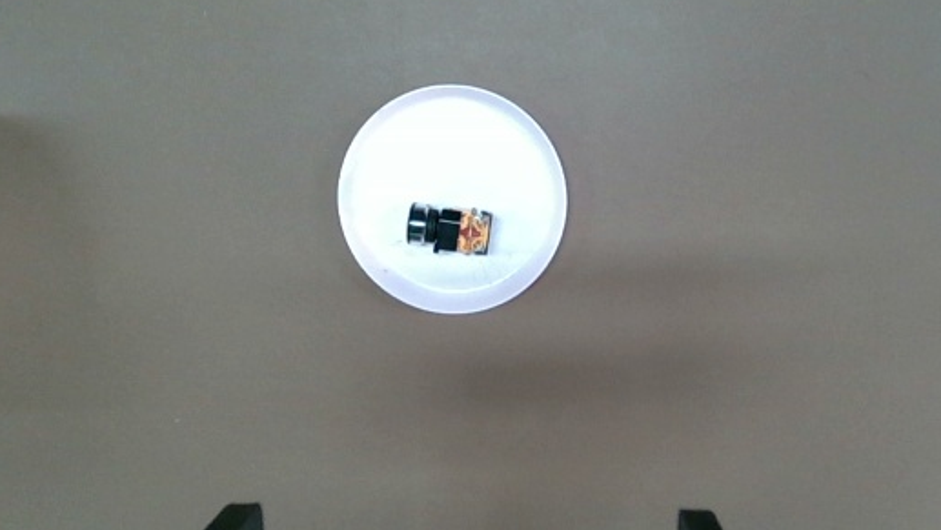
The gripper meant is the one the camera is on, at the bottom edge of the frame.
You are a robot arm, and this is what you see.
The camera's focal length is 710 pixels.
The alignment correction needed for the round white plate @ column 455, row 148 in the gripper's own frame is 40 mm to the left and 111 mm up.
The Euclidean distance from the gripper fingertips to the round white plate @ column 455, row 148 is 447 mm.
